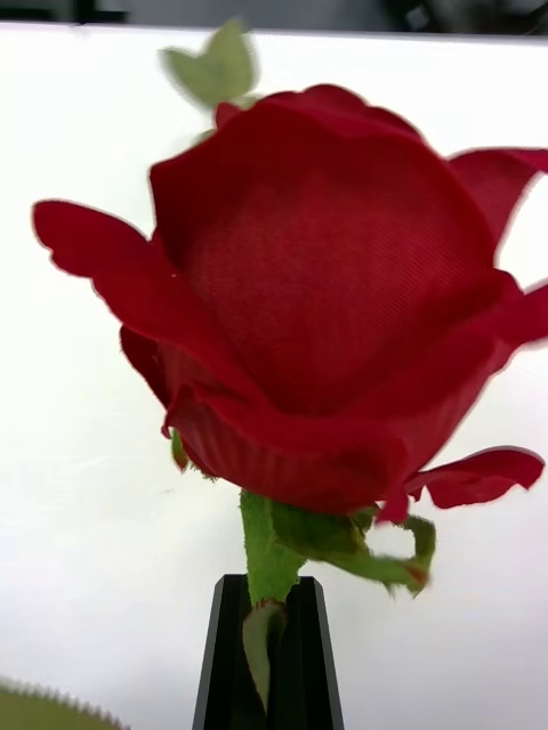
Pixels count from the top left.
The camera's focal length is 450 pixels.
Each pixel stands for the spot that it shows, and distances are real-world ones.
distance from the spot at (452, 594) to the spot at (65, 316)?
27.9 cm.
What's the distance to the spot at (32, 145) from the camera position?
26.6 cm.
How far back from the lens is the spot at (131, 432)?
23.3 cm.
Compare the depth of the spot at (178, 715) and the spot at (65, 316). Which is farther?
The spot at (65, 316).
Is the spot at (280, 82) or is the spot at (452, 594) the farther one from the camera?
The spot at (280, 82).
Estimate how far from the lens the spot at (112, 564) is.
21.0 cm.
